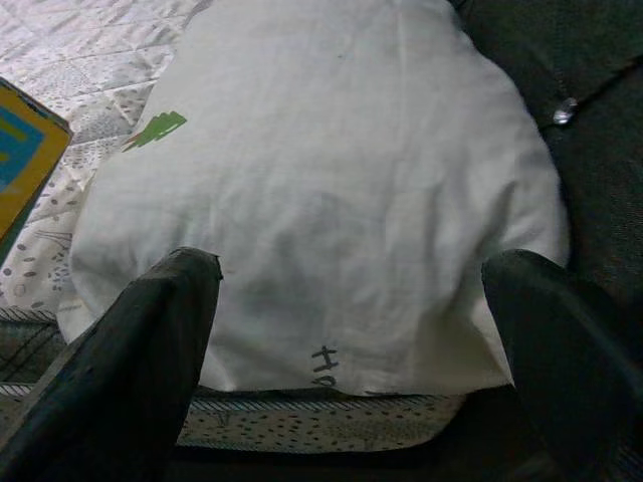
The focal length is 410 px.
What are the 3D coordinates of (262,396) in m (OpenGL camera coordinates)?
(-0.045, -0.129, -0.334)

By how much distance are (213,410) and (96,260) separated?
0.167m

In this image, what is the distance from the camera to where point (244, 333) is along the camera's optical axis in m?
0.271

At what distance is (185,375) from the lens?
0.079 metres

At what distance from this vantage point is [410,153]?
0.774ft

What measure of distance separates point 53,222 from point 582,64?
0.449 m

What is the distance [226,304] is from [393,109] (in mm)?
160

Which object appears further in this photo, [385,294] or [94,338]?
[385,294]

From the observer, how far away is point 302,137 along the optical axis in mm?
250

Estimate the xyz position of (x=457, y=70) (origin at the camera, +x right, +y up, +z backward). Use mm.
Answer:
(96, 115, -282)

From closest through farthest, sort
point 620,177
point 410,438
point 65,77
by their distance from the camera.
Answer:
point 620,177 → point 410,438 → point 65,77

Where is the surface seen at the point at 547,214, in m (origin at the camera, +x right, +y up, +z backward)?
(0.127, 0.013, -0.228)

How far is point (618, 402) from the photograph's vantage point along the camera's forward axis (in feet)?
0.200

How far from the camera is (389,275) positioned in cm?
23.6

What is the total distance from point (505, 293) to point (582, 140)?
213mm

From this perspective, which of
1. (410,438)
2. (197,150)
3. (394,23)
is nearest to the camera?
(197,150)

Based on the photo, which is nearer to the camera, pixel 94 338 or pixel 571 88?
pixel 94 338

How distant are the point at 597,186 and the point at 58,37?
2.513ft

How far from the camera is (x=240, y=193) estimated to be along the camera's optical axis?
0.814ft

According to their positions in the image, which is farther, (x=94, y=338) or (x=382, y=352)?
(x=382, y=352)

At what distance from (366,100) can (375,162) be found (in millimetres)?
47

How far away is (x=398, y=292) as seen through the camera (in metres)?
0.238

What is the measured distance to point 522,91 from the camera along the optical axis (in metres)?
0.319
